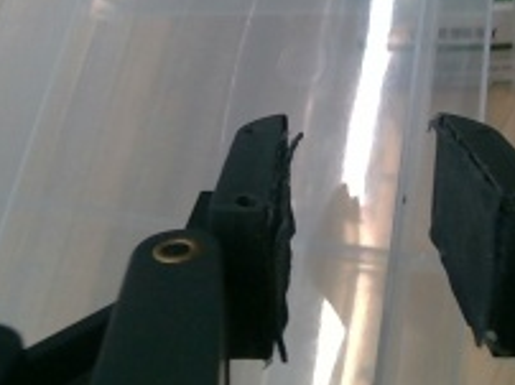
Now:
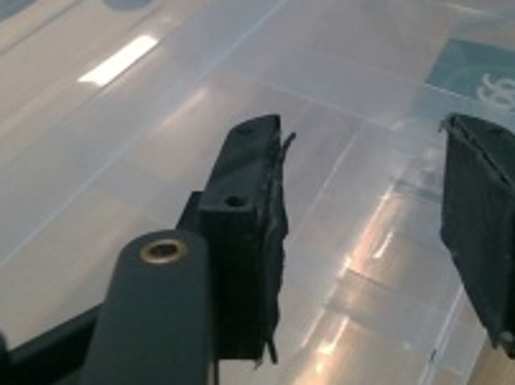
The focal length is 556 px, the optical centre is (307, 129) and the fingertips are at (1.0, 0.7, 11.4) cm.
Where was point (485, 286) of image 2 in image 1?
[471, 286]
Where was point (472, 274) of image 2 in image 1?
[459, 273]
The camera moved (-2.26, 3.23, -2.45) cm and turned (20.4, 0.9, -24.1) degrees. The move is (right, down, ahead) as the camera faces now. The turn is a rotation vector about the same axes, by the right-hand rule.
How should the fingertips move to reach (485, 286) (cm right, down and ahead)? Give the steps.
In image 1: (471, 286)
Lens distortion: small
Corrected for the turn = (471, 286) rotated by (-20.4, -0.9, 24.1) degrees = (354, 597)
Shift in y = 597 − 286 = 311 px
Pixels from centre = 597 − 129 = 468 px
Depth = (focal length × move down − pixels from centre × move ahead) / shift = (556 × 3.23 − 468 × (-2.45)) / 311 = (1795.88 − (-1146.6)) / 311 = 2942.48 / 311 = 9.5 cm
Right of the camera = (x − centre x) × depth / focal length = (485 − 307) × 9.5 / 556 = 3.0 cm
Down from the camera = (y − centre y) × depth / focal length = (286 − 129) × 9.5 / 556 = 2.7 cm
Offset = (right, down, depth) − fingertips = (3.0, 2.7, 9.5) − (1.0, 0.7, 11.4) = (2.0, 2.0, -1.9) cm
Would the fingertips close on that exact spot? maybe
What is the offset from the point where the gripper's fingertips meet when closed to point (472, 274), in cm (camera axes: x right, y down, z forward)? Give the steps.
In image 1: (459, 273)
Lens distortion: small
Corrected for the turn = (459, 273) rotated by (-20.4, -0.9, 24.1) degrees = (346, 573)
Shift in y = 573 − 274 = 299 px
Pixels from centre = 573 − 129 = 444 px
Depth = (focal length × move down − pixels from centre × move ahead) / shift = (556 × 3.23 − 444 × (-2.45)) / 299 = (1795.88 − (-1087.8)) / 299 = 2883.68 / 299 = 9.6 cm
Right of the camera = (x − centre x) × depth / focal length = (472 − 307) × 9.6 / 556 = 2.8 cm
Down from the camera = (y − centre y) × depth / focal length = (274 − 129) × 9.6 / 556 = 2.5 cm
Offset = (right, down, depth) − fingertips = (2.8, 2.5, 9.6) − (1.0, 0.7, 11.4) = (1.8, 1.8, -1.8) cm
Would the fingertips close on that exact spot? maybe
